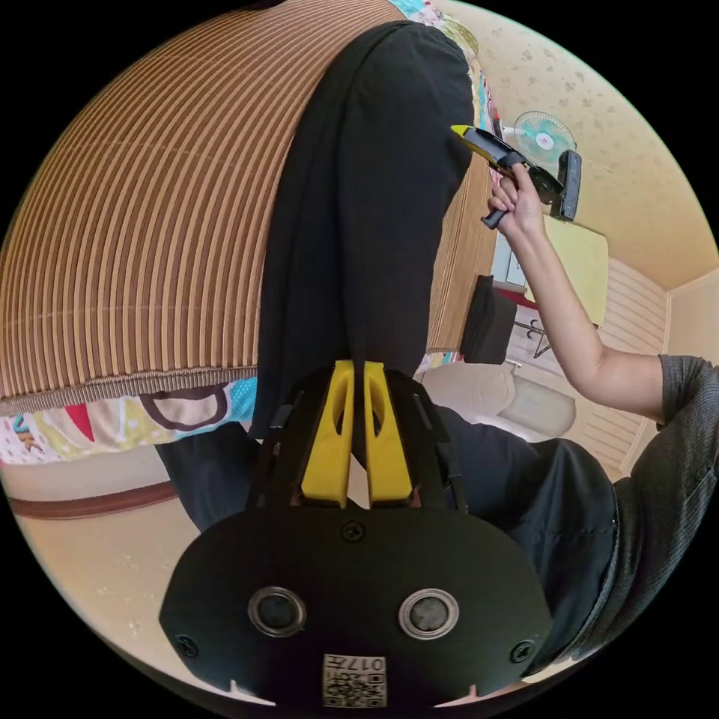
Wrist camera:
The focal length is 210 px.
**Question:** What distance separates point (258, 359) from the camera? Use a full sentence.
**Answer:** The distance from the camera to point (258, 359) is 20.9 cm.

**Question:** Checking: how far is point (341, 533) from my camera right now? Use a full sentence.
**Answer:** Point (341, 533) appears at a camera distance of 4.5 cm.

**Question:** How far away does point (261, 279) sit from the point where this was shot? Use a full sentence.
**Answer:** Point (261, 279) sits 19.2 cm from the camera.

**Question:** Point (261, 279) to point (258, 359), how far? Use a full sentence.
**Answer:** The straight-line distance between point (261, 279) and point (258, 359) is 8.4 cm.

